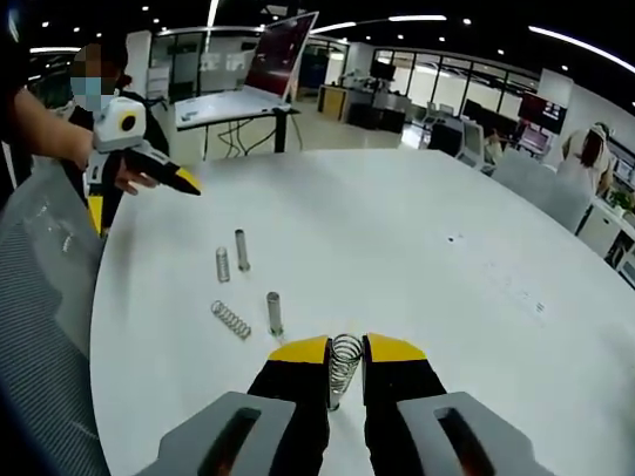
[request] Compute the norm of the vector from point 434,168 to point 261,218. In m, please. Tell me briefly.
[reply] Around 0.656 meters, point to point.
[request] Where along the depth axis is point 514,154, counting from the camera (m)? Tell me briefly.
[reply] Close to 0.753 meters.
[request] What depth would a depth sensor at the camera report for point 238,199 (m)? Tell me briefly.
[reply] Approximately 0.452 meters.
[request] Along the optical axis, what's the offset from point 152,279 to point 466,267 (m)? Tell me briefly.
[reply] Looks like 0.084 meters.
